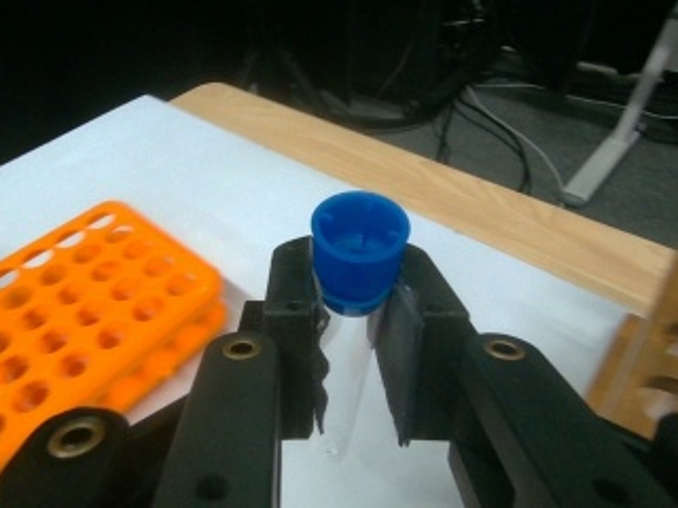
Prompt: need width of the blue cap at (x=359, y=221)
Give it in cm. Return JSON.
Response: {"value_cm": 1.3}

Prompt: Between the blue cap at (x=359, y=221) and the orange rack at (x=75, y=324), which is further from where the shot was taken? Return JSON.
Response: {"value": "orange rack"}

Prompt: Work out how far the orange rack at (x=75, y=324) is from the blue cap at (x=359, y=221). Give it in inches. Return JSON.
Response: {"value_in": 8.6}

